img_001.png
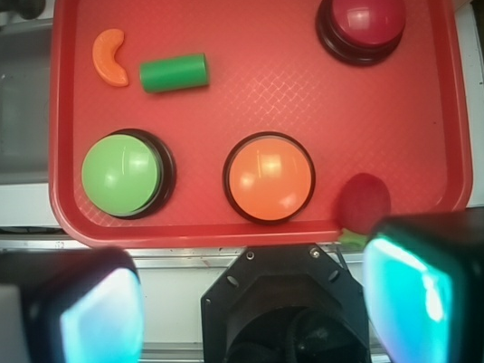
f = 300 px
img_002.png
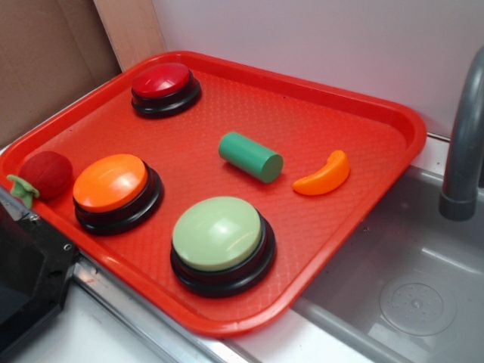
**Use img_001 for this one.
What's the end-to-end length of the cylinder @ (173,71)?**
6.3 centimetres

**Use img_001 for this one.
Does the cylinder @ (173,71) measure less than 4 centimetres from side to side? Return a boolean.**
True

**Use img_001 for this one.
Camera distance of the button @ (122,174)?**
25.9 centimetres

